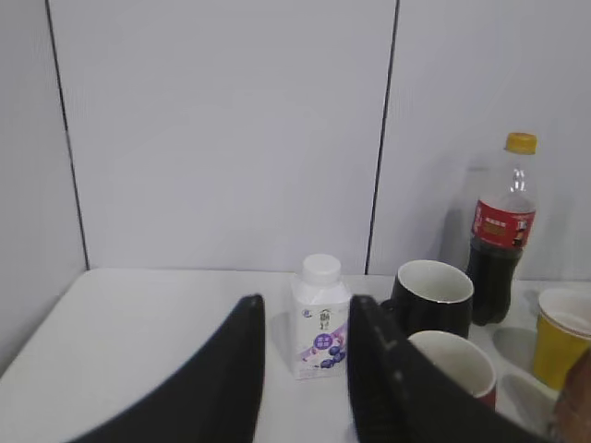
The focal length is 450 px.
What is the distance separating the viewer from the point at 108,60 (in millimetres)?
530

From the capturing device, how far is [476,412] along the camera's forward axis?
0.069 meters

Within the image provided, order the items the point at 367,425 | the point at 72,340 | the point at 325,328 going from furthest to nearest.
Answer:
the point at 72,340, the point at 325,328, the point at 367,425

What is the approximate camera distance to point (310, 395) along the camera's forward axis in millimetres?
451

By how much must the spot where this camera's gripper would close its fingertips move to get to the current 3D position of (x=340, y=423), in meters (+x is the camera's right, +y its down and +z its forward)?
(0.038, 0.166, 0.303)

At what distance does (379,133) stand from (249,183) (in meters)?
0.178

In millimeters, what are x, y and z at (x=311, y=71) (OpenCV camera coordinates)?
(19, -160, 541)

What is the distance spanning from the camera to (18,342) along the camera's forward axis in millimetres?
510

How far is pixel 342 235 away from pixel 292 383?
22.9 centimetres

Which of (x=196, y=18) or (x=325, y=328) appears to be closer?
(x=325, y=328)

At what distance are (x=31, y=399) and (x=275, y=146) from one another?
371 millimetres

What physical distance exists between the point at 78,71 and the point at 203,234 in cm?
25.2

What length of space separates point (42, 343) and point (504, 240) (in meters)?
0.526

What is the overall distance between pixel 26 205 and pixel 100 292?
15.1 centimetres

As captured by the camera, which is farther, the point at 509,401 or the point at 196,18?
the point at 196,18

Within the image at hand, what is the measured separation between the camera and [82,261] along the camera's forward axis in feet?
2.066

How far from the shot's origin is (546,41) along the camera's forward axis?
534 millimetres

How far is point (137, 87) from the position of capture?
0.543 meters

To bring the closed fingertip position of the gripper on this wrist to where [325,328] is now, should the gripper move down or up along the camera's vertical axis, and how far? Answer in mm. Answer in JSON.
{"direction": "down", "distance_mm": 85}

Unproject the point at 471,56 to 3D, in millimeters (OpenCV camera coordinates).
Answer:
(207, -176, 538)

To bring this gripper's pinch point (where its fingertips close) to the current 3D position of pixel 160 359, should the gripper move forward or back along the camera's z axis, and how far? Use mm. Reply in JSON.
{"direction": "forward", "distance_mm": 366}

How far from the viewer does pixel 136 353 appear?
0.494 meters

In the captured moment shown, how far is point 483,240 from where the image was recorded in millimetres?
534

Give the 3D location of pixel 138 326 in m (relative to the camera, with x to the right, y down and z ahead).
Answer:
(-0.184, 0.140, 0.533)

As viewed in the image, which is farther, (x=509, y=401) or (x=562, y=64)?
(x=562, y=64)

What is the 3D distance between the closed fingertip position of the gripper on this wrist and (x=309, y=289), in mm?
326

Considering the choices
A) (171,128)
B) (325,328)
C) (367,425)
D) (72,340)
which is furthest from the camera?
(171,128)
